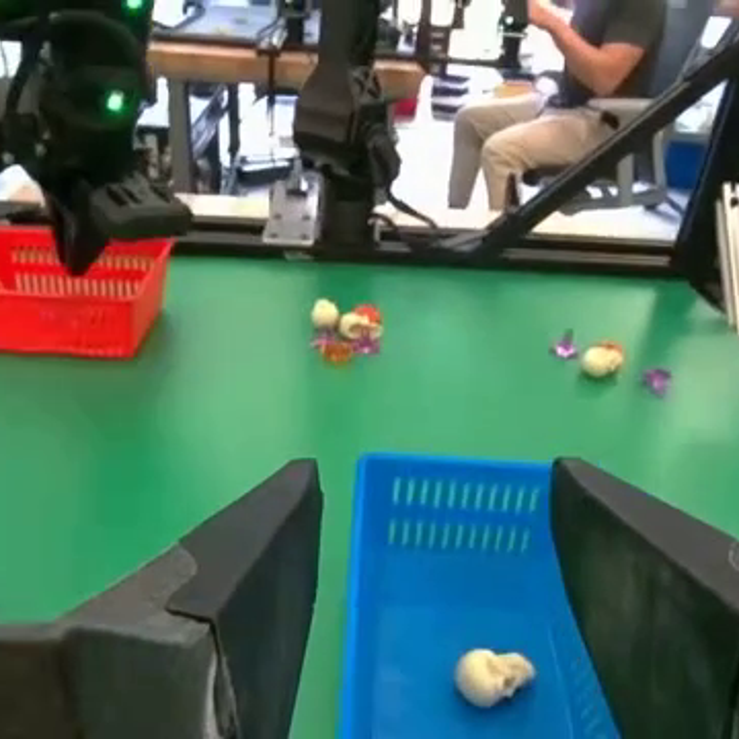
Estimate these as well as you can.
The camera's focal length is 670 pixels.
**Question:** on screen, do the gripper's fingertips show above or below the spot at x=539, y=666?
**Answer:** Above.

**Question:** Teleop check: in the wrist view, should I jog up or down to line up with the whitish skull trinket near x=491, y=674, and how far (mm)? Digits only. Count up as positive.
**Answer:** -157

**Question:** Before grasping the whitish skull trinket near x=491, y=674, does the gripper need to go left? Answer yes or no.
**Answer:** No.

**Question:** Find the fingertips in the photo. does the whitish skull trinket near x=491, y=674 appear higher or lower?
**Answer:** Lower.

